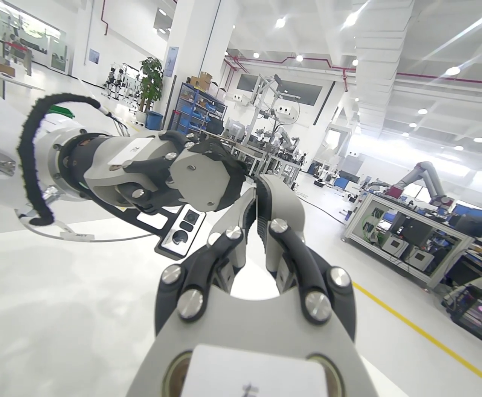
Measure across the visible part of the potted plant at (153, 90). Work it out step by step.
Real size ~ 54.4 cm
Opposite edges: (140, 89), (161, 91)
Size in pixels = sqrt((161 - 140)**2 + (91 - 89)**2) = 21 px
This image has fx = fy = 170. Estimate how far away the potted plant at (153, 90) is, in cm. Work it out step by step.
Distance from the camera = focal length * real size / size in pixels = 170 * 54.4 / 21 = 440.4 cm
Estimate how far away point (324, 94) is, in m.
6.03
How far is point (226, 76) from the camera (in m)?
6.29
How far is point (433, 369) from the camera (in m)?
1.24
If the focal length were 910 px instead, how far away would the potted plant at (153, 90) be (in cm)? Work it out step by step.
Distance from the camera = focal length * real size / size in pixels = 910 * 54.4 / 21 = 2357.3 cm
